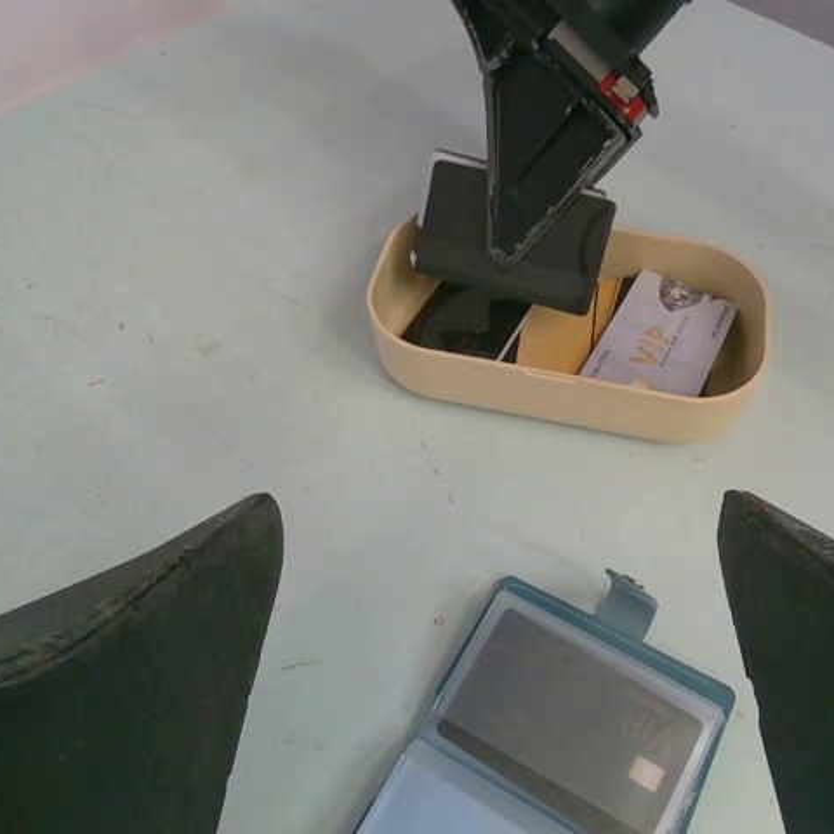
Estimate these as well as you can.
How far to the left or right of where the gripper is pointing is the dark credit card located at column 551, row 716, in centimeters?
1.8 centimetres right

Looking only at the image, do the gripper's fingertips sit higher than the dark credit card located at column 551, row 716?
yes

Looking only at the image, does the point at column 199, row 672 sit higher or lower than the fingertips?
lower

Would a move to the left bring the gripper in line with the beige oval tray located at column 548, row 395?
no

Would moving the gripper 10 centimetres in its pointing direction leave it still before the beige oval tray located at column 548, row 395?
yes

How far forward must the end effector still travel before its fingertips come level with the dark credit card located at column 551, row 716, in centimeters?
roughly 0.9 centimetres

